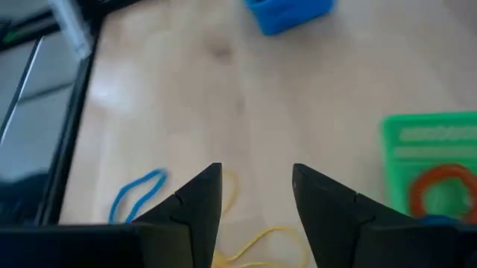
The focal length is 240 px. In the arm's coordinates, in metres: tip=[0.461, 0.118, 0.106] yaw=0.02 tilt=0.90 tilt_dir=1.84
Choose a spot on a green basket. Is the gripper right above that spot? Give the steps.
Green basket: at (429, 141)
Where the gripper would land: (290, 217)
Offset right in the image ≈ 0.109 m
Offset up in the image ≈ 0.044 m
Image right, in the arm's axes = (cos(yaw), sin(yaw)) = (cos(0.02), sin(0.02)) = (1.000, 0.020)
Image up, in the arm's axes = (-sin(yaw), cos(yaw)) = (-0.020, 1.000)
Move = offset right · image right + offset up · image up = 0.109 · (1.000, 0.020) + 0.044 · (-0.020, 1.000) = (0.108, 0.046) m
New position = tip + move = (0.461, 0.118) + (0.108, 0.046) = (0.569, 0.164) m
Length of the move = √(0.108² + 0.046²) = 0.117 m
Lined up (within 0.02 m)? 0.117 ≥ 0.02, so no
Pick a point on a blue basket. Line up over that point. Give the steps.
Blue basket: at (280, 14)
Where the gripper would land: (290, 217)
Offset right in the image ≈ 0.015 m (as if seen from straight overhead; perspective puts the point's pixel left of the landing spot)
Offset up in the image ≈ 0.221 m
Image right, in the arm's axes = (cos(yaw), sin(yaw)) = (cos(0.02), sin(0.02)) = (1.000, 0.020)
Image up, in the arm's axes = (-sin(yaw), cos(yaw)) = (-0.020, 1.000)
Move = offset right · image right + offset up · image up = 0.015 · (1.000, 0.020) + 0.221 · (-0.020, 1.000) = (0.011, 0.221) m
New position = tip + move = (0.461, 0.118) + (0.011, 0.221) = (0.472, 0.339) m
Length of the move = √(0.011² + 0.221²) = 0.221 m
Lined up before the move (within 0.02 m)? 0.221 ≥ 0.02, so no
